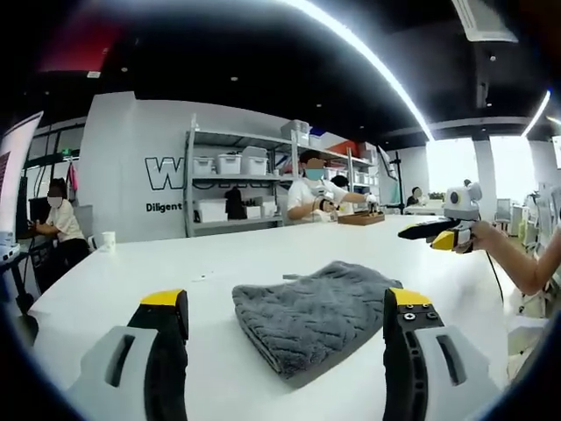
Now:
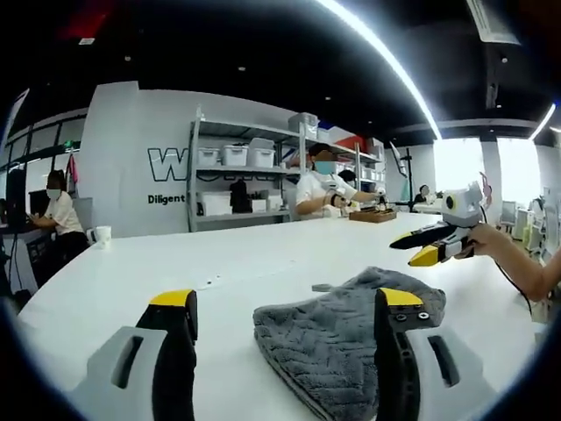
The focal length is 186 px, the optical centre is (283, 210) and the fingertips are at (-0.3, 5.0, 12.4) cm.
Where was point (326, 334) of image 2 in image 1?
[285, 307]
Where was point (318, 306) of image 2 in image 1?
[284, 288]
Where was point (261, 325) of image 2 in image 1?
[237, 298]
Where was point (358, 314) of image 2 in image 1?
[315, 295]
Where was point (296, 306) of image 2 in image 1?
[266, 287]
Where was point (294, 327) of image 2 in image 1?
[262, 301]
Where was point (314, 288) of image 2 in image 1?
[284, 276]
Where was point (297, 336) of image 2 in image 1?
[263, 307]
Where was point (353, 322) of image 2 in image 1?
[309, 300]
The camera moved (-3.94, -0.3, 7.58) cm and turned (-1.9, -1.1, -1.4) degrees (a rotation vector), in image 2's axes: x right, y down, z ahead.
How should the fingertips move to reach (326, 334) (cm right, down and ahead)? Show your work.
Same point in image 1: (285, 307)
Lens distortion: too large to triangulate
Estimated depth ≈ 15.6 cm
Right of the camera ≈ 4.4 cm
Down from the camera ≈ 12.7 cm
Offset = (right, down, depth) − fingertips = (4.4, 12.7, 15.6) − (-0.3, 5.0, 12.4) = (4.7, 7.7, 3.2) cm
Is that point where the fingertips would close? no
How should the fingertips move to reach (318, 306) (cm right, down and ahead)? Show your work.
Same point in image 1: (284, 288)
Lens distortion: too large to triangulate
Estimated depth ≈ 20.7 cm
Right of the camera ≈ 4.3 cm
Down from the camera ≈ 12.0 cm
Offset = (right, down, depth) − fingertips = (4.3, 12.0, 20.7) − (-0.3, 5.0, 12.4) = (4.6, 7.0, 8.3) cm
Is that point where the fingertips would close? no
